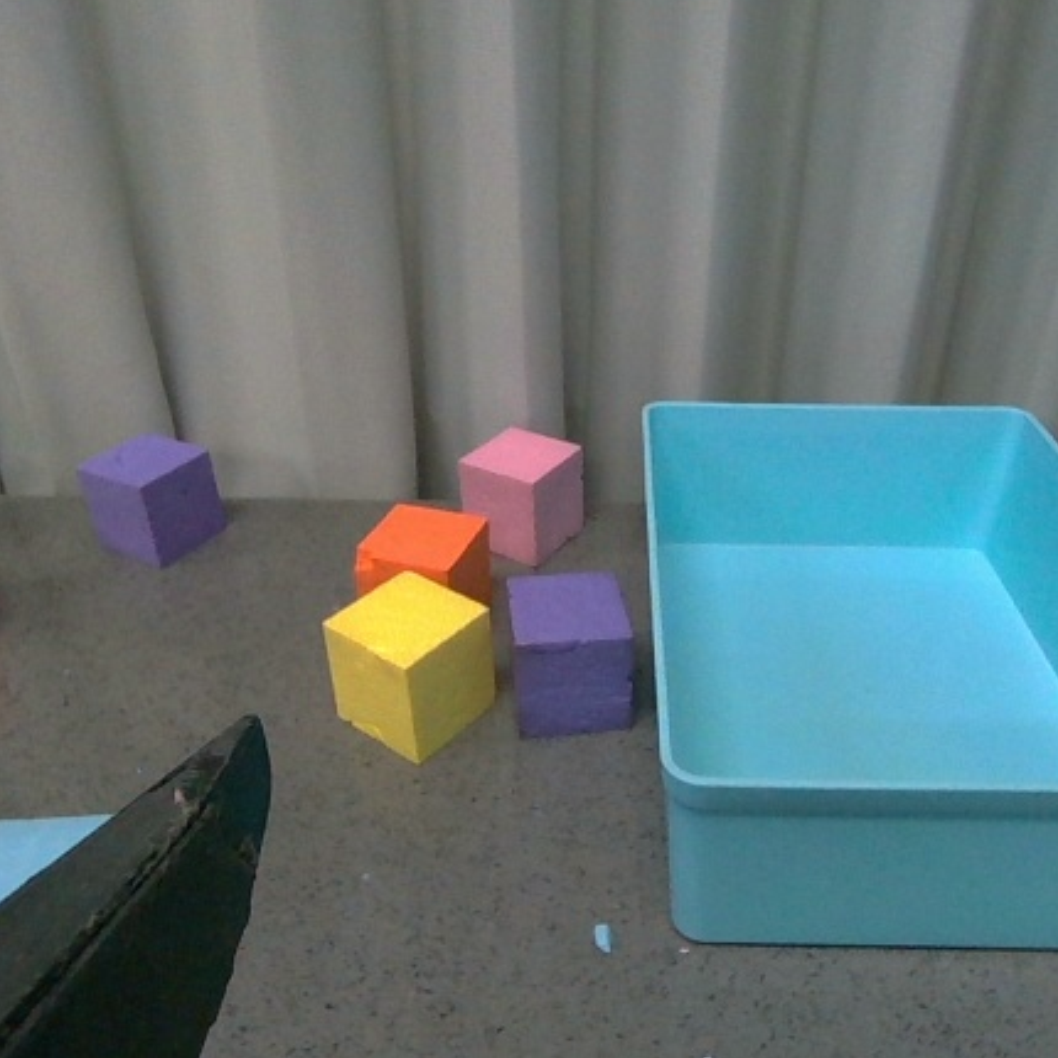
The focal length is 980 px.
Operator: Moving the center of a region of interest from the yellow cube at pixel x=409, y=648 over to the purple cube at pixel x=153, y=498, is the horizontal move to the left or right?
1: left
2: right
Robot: 1
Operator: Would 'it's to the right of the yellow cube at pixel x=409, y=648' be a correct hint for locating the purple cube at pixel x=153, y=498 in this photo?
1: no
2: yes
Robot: 1
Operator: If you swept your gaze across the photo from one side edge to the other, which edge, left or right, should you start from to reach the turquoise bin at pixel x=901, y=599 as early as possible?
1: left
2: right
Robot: 2
